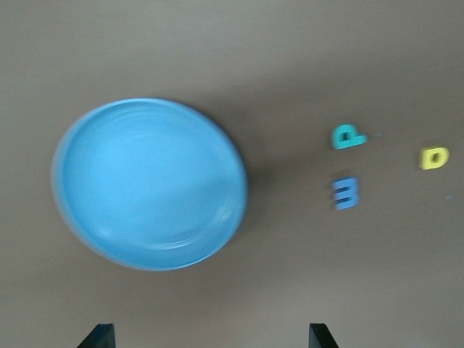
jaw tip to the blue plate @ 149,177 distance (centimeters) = 23.1
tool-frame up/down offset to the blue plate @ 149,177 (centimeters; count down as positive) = -7.7
